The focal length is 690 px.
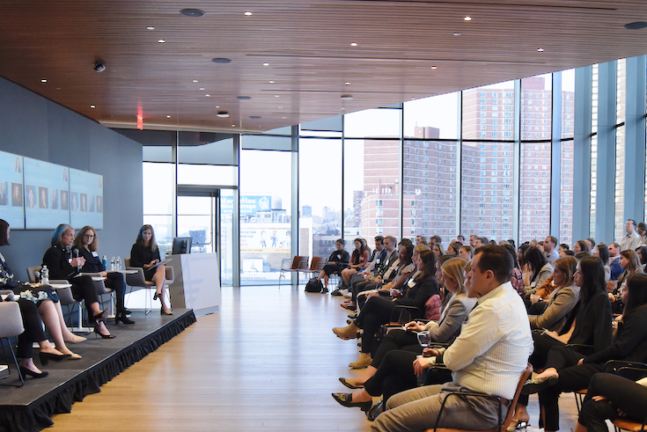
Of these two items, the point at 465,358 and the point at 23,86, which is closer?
the point at 465,358

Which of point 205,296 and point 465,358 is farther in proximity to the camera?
point 205,296

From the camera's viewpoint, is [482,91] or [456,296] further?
[482,91]

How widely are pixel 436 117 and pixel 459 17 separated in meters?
10.5

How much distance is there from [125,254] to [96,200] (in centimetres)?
248

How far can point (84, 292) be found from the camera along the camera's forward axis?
8.48 metres

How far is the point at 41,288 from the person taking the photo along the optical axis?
23.0 feet

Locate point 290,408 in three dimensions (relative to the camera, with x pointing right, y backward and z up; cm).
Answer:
(-26, -545, -155)

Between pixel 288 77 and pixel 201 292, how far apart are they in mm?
4065

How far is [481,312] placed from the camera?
330 centimetres

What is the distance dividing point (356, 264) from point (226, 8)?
29.0 ft

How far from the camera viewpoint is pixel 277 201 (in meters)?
17.5

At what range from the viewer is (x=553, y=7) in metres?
6.76

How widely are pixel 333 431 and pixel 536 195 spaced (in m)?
13.8

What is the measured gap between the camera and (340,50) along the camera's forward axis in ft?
28.0

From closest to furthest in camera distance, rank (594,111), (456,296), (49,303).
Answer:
1. (456,296)
2. (49,303)
3. (594,111)

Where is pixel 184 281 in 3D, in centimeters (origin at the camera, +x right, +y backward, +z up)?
(-227, -1139, -108)

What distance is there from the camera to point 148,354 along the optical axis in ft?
26.5

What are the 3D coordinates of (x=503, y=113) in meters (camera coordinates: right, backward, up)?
(4.57, -17.47, 2.57)

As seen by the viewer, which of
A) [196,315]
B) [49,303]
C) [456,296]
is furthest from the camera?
[196,315]

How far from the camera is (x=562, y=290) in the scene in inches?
202

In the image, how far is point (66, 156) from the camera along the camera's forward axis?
37.3 feet

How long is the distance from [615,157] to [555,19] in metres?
8.80
